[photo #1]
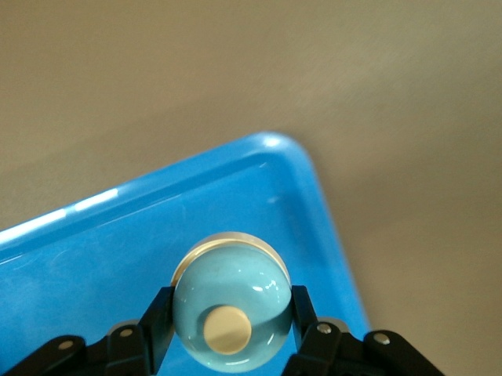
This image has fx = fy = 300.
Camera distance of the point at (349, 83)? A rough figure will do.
Approximately 25 cm

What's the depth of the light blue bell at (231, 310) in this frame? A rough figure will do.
Approximately 12 cm

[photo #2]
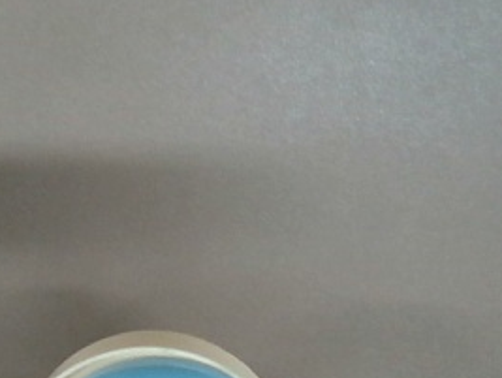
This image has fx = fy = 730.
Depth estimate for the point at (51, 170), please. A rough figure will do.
Approximately 24 cm

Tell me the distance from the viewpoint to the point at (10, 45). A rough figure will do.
Approximately 24 cm

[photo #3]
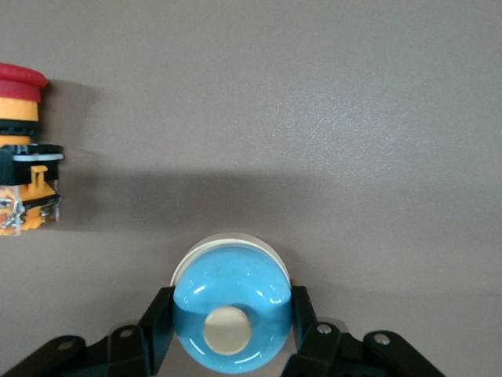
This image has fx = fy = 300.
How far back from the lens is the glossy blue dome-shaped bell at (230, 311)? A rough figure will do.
Approximately 12 cm

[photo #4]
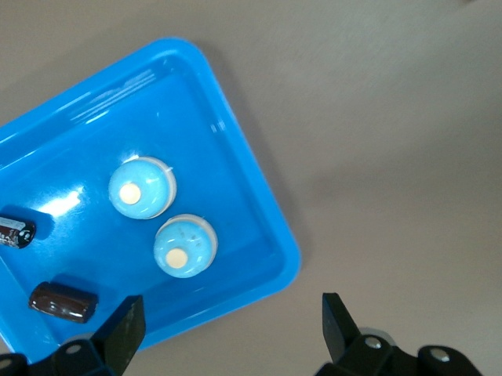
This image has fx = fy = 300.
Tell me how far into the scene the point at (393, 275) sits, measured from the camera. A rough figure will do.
Approximately 33 cm

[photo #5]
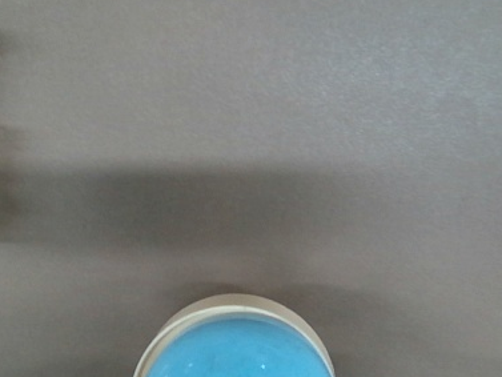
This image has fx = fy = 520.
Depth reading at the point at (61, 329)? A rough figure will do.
Approximately 20 cm

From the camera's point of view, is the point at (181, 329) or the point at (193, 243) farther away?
The point at (193, 243)

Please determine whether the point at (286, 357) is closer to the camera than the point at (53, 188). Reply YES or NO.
YES

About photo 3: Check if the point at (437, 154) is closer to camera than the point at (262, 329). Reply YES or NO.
NO

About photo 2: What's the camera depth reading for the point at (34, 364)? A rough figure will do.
Approximately 25 cm

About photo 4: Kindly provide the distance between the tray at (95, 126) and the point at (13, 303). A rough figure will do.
Approximately 23 cm

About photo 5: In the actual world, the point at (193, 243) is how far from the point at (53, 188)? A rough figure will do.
Approximately 6 cm

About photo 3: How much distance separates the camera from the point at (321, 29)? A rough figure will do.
Approximately 15 cm

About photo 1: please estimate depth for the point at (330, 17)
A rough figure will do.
Approximately 25 cm

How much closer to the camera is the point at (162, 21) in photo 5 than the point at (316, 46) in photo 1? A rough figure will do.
7 cm

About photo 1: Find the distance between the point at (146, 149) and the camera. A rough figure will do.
Approximately 25 cm

